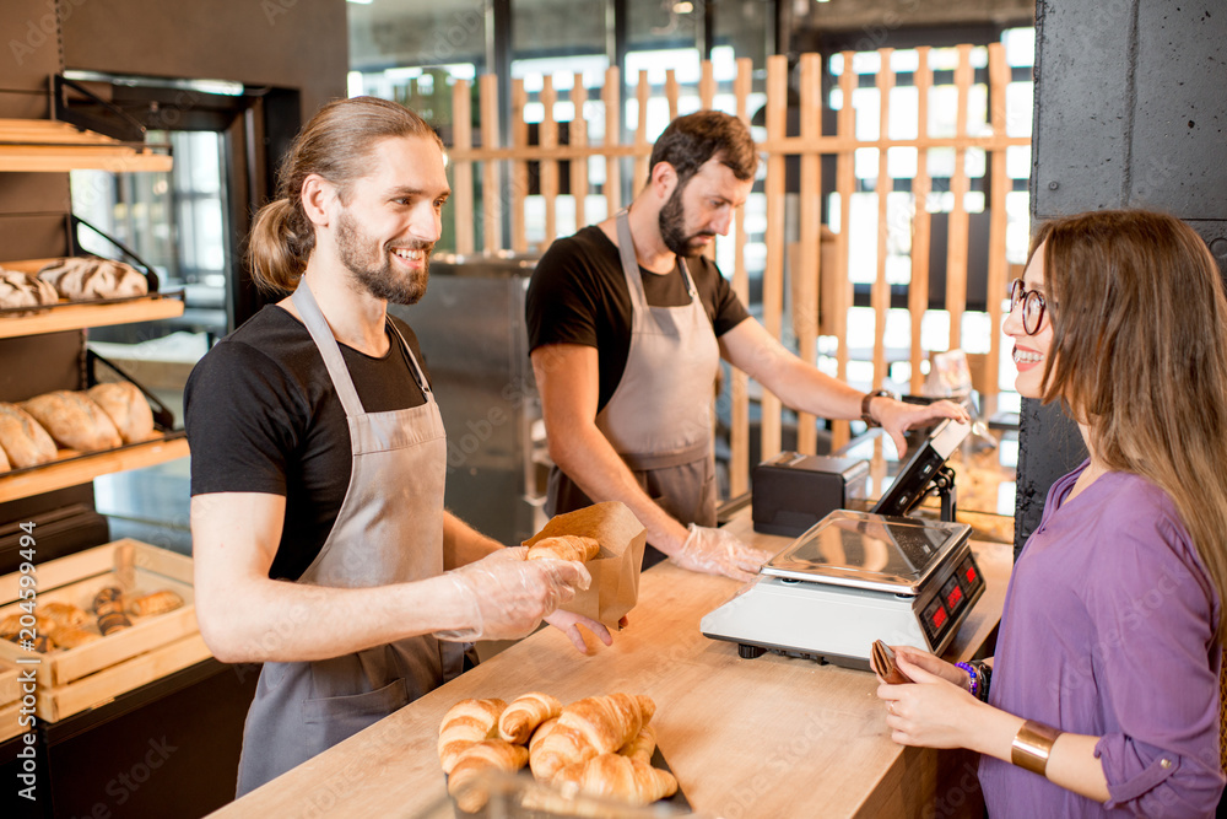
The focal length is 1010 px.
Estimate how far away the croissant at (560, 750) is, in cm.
123.0
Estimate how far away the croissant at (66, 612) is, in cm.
239.3
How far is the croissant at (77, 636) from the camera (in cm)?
234.0
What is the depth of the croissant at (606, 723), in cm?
128.8
